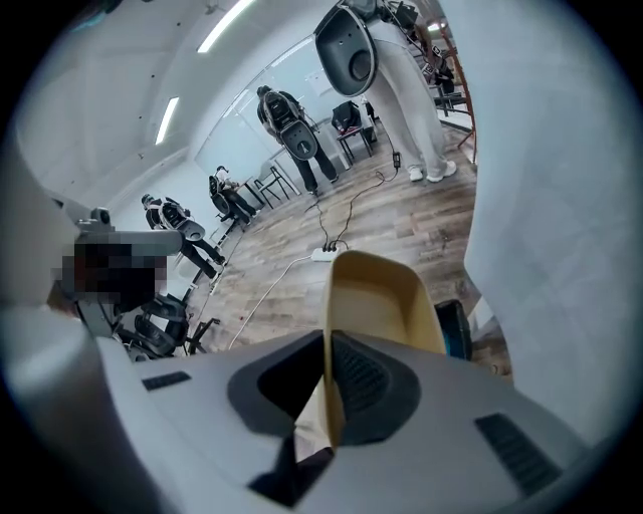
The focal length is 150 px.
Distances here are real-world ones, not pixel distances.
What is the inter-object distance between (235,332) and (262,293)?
0.412 metres

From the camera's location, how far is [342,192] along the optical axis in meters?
1.564

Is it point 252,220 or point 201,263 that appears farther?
point 252,220

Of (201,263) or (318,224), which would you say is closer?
(318,224)

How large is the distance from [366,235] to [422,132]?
729mm

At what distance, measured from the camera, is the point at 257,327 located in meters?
0.973

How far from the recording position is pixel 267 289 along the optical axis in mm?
1188

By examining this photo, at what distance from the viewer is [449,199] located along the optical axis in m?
0.764

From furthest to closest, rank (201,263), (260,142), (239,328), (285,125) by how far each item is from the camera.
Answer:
(260,142)
(201,263)
(285,125)
(239,328)

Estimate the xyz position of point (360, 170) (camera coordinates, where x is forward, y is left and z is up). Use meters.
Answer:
(1.720, -0.387, 1.069)

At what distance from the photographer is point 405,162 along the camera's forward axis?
0.977 metres

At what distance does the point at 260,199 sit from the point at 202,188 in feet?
5.991

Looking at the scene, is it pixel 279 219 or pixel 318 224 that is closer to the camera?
pixel 318 224

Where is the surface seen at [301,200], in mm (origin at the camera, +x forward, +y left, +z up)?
(2109, 392, 811)

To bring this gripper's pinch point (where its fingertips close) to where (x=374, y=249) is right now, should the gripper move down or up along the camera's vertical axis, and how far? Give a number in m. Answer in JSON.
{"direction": "up", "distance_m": 0.092}

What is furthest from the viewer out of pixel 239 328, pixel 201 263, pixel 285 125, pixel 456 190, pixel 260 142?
pixel 260 142

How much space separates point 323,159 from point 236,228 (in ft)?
10.287

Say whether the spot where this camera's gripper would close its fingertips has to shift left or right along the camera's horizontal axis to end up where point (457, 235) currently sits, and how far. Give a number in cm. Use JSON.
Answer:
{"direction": "right", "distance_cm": 64.8}

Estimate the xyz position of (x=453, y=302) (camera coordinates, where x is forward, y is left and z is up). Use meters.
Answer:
(0.287, -0.290, -0.109)

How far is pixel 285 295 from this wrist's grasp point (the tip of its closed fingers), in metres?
0.992

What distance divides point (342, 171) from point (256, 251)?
1.639 m

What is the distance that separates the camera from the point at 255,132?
8.260ft

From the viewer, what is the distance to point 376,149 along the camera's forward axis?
1.966m

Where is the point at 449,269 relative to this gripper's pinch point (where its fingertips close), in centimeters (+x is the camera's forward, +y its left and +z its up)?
(45.7, -53.6, -0.6)

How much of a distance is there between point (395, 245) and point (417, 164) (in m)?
0.718

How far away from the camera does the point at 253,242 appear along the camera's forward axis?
213.1cm

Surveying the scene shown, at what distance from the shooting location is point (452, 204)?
732 mm
